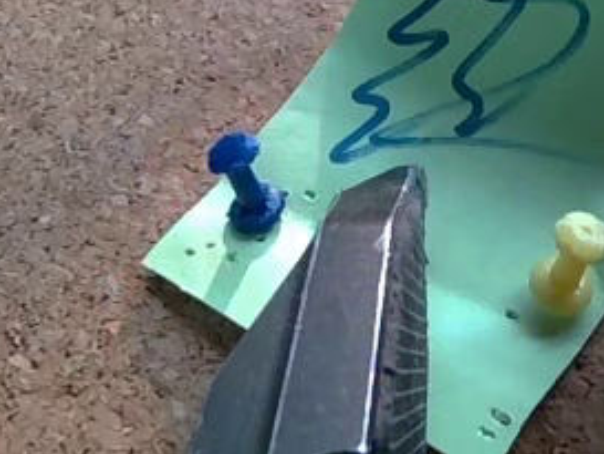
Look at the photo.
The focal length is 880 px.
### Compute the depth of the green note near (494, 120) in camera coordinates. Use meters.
I'd say 0.114 m.

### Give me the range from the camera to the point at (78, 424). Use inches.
Depth: 4.2 in.

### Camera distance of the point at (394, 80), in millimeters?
It's roughly 120 mm from the lens.

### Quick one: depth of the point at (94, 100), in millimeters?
Approximately 132 mm.

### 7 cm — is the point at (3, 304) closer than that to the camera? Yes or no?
no

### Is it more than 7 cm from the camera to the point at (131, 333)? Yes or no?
yes

